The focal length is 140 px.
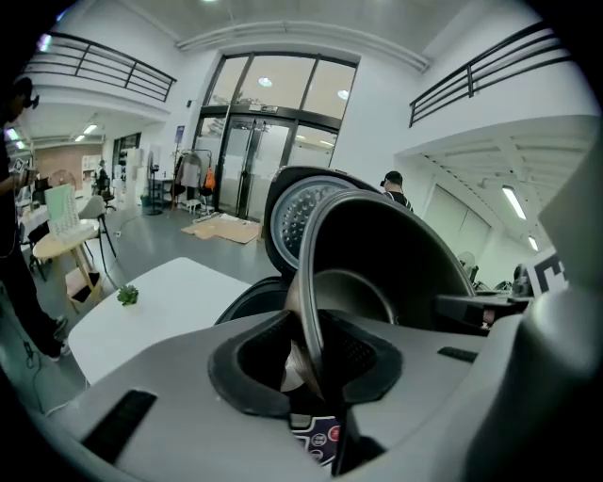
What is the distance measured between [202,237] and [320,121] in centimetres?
320.1

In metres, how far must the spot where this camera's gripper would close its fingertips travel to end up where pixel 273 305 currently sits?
0.245

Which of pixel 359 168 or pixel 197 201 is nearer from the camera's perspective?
pixel 359 168

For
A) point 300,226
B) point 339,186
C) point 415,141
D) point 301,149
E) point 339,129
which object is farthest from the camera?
point 301,149

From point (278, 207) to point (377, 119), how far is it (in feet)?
10.916

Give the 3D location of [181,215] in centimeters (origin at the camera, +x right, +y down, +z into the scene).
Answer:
(-275.3, -57.7, 262.4)

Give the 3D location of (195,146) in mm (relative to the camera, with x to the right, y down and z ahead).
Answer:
(-2715, -2386, 2694)

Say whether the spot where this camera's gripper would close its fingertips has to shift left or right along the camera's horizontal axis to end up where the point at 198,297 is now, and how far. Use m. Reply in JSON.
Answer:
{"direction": "left", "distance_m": 0.378}

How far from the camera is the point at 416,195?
8.212 ft

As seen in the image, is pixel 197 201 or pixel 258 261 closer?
pixel 258 261

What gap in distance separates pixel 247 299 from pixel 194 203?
3733mm

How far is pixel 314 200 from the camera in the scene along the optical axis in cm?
28.5

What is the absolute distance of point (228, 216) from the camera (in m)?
3.197

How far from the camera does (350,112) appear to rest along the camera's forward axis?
7.135 feet

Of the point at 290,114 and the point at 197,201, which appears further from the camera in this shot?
the point at 197,201

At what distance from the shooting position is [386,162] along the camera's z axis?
93.72 inches

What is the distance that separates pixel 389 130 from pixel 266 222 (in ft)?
10.997

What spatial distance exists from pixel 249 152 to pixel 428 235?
3.541 m

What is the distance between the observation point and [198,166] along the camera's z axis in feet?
8.445

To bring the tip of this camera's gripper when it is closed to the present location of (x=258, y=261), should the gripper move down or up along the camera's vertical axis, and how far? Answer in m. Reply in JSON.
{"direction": "down", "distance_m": 0.253}

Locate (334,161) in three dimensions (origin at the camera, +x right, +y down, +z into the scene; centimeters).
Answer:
(62.7, -155.9, 255.3)

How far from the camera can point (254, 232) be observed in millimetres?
2780

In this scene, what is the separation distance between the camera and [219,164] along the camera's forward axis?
282.6 cm

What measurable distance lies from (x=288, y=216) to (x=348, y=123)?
3120 mm

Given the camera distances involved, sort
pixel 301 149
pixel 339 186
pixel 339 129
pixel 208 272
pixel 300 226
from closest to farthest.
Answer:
pixel 339 186 → pixel 300 226 → pixel 208 272 → pixel 339 129 → pixel 301 149

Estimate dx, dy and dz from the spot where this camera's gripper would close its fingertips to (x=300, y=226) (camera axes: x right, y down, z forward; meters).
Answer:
(-0.014, -0.085, 0.206)

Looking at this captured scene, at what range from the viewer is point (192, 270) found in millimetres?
518
